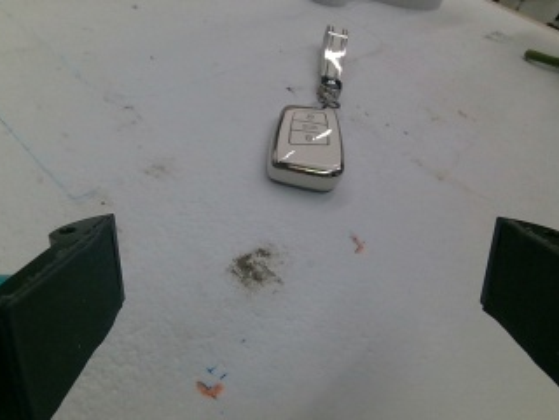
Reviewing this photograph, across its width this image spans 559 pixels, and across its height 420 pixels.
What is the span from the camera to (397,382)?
14.9 cm

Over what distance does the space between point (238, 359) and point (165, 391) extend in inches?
1.09

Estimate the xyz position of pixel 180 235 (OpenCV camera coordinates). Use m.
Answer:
(-0.045, 0.012, 0.171)

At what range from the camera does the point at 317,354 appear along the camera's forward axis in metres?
0.149

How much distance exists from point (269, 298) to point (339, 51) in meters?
0.222

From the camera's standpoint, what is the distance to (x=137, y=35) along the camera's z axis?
0.915 ft

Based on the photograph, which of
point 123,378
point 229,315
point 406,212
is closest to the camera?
point 123,378

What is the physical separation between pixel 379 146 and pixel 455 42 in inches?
10.47

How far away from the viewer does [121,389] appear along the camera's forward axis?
0.124m

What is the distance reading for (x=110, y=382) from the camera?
12.4 centimetres

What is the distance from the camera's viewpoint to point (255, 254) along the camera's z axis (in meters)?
0.173

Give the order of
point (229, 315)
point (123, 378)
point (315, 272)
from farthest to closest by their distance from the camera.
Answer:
point (315, 272), point (229, 315), point (123, 378)

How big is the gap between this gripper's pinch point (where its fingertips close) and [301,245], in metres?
0.070

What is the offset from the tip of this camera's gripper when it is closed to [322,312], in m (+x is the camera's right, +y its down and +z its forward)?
(0.013, 0.036, 0.048)

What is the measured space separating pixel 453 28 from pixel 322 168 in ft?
1.264

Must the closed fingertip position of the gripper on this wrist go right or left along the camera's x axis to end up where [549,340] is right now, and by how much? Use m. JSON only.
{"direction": "right", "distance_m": 0.050}

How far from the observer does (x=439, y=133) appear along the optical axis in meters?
0.285

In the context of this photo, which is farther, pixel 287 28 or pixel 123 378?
pixel 287 28

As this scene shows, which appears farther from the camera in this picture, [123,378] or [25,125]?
[25,125]

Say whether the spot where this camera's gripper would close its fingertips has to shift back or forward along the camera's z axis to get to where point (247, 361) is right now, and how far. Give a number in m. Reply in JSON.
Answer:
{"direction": "forward", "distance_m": 0.027}

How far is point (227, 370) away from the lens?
0.136 m

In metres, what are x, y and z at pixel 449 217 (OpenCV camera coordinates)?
(0.099, 0.005, 0.224)

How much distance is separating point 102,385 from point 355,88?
264mm

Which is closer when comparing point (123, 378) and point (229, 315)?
point (123, 378)

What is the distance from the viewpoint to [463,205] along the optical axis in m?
0.234

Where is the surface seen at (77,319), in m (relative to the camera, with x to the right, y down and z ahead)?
(-0.039, 0.021, 0.072)

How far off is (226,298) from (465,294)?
11.7cm
